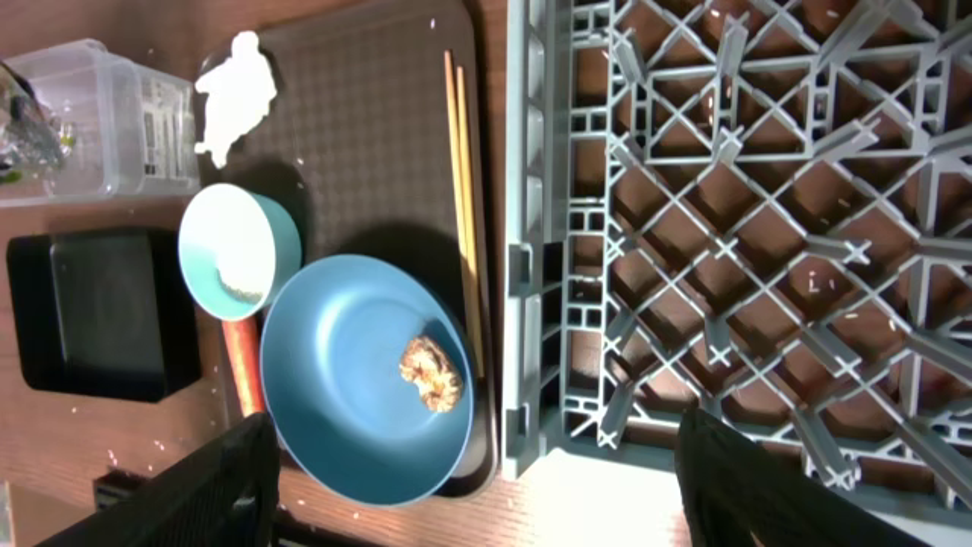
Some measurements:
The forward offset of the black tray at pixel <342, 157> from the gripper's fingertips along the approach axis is 0.36 m.
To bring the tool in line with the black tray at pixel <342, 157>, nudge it left.
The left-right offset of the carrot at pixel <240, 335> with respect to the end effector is 0.23 m to the left.
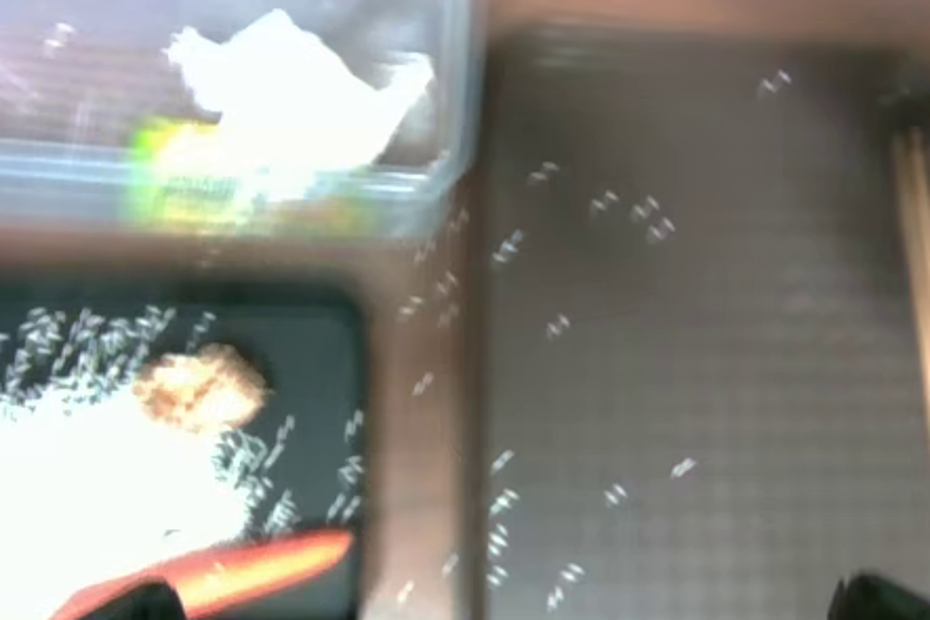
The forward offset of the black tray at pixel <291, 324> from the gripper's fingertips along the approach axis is 0.27 m.
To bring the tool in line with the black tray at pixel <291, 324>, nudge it left.
